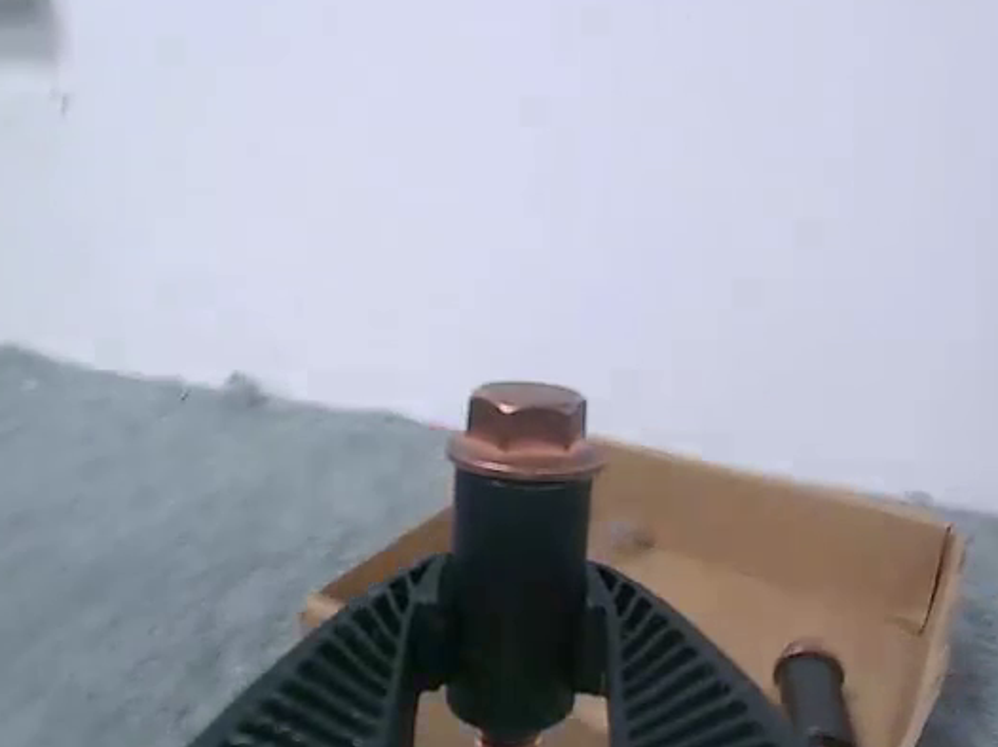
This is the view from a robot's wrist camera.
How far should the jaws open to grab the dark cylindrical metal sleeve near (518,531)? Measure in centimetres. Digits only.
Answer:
1.7
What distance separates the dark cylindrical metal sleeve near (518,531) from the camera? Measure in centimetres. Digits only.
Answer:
11.0
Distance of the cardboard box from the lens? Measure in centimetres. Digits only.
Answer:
32.8
